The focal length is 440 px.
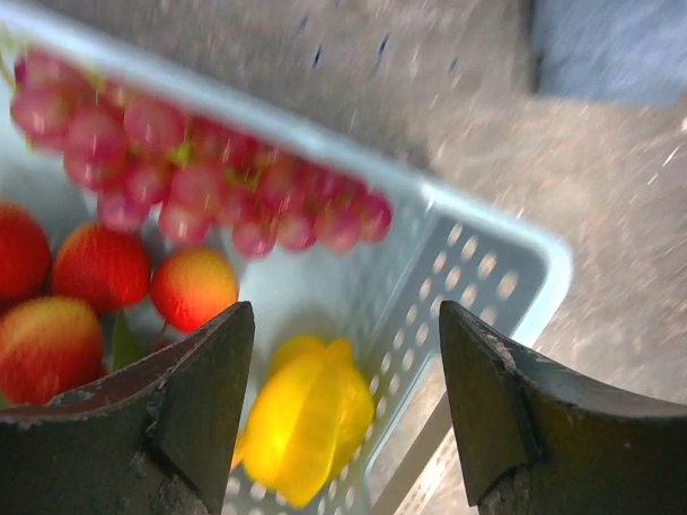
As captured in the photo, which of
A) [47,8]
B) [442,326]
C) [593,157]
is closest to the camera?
[442,326]

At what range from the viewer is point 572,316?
24.8 centimetres

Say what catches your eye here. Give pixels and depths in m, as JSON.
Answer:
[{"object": "yellow ridged fruit", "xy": [306, 418], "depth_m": 0.192}]

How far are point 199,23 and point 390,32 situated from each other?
7.5cm

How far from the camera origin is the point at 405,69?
183mm

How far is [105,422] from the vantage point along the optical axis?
60mm

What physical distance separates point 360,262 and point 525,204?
0.086 meters

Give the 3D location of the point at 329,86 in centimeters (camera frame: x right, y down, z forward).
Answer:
(-0.6, -7.2, 18.3)

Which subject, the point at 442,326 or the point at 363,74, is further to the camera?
the point at 363,74

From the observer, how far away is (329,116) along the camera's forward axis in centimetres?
18.8

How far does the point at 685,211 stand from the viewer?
0.749ft

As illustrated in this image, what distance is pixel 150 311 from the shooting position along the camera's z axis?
198 mm

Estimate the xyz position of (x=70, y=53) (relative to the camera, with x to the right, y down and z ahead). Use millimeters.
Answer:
(-70, -52, 112)

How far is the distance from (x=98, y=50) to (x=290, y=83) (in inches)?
3.22

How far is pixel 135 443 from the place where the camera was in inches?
2.67

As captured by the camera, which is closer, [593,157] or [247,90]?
[247,90]

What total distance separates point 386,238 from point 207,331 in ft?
0.388

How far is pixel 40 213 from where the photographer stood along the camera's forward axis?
0.188m
